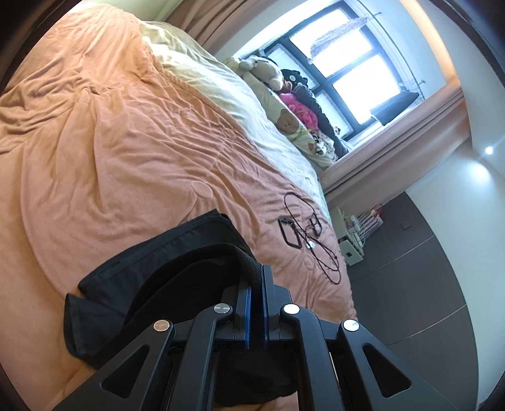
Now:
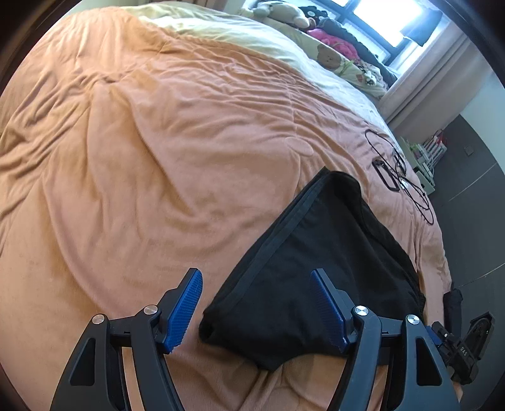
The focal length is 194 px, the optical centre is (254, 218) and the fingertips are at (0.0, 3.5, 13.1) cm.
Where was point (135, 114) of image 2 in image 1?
[96, 129]
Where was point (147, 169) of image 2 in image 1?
[88, 172]
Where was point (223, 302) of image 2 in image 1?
[96, 276]
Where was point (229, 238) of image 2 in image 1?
[120, 235]
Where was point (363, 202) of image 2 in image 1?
[243, 244]
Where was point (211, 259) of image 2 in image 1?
[104, 243]
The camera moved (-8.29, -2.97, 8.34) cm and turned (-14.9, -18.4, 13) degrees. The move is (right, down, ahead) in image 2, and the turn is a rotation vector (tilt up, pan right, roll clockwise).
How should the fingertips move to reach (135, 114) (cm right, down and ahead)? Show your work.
In image 1: (96, 129)
Lens distortion: too large to triangulate
Depth by eye ~ 20.3 cm
Right of the camera ~ -16.5 cm
Down from the camera ~ -14.5 cm
Offset = (right, down, depth) - fingertips = (-16.5, -14.5, 20.3) - (0.0, 3.5, 13.1) = (-16.5, -18.0, 7.2) cm
Between the fingers? no
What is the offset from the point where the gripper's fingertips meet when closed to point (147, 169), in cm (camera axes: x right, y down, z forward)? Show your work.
In image 1: (88, 172)
Lens distortion: too large to triangulate
Depth by eye ~ 19.2 cm
Right of the camera ~ -12.2 cm
Down from the camera ~ -5.6 cm
Offset = (right, down, depth) - fingertips = (-12.2, -5.6, 19.2) - (0.0, 3.5, 13.1) = (-12.2, -9.1, 6.1) cm
Between the fingers? no
